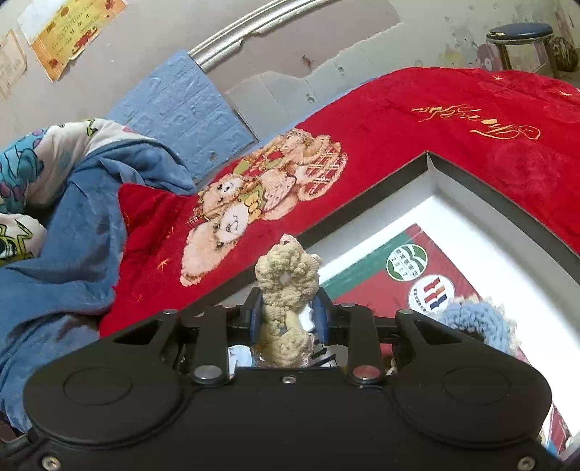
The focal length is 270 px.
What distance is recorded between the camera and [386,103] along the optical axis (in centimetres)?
40.4

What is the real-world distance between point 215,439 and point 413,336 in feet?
0.198

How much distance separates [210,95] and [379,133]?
0.633 m

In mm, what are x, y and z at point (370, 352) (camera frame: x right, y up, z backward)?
(22, -33, -64)

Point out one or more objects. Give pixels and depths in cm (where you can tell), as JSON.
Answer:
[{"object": "cream crocheted flower", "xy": [286, 279], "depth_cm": 13.7}, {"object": "blue-topped stool", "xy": [518, 36]}]

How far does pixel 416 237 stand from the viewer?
18.4 cm

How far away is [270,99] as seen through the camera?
80.5 centimetres

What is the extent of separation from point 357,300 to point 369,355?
11.9 centimetres

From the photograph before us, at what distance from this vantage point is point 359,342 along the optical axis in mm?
71

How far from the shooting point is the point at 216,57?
2.328 feet

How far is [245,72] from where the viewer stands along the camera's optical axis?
0.751 meters

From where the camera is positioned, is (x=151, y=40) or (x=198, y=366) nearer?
(x=198, y=366)

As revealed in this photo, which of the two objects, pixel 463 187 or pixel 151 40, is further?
pixel 151 40

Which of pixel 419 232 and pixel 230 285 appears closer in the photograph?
pixel 419 232

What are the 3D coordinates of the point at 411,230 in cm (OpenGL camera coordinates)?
(9.4, -0.2, -19.1)

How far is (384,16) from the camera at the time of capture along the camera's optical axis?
2.349 ft

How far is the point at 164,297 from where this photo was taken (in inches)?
14.01

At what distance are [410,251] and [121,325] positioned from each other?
16.99 inches
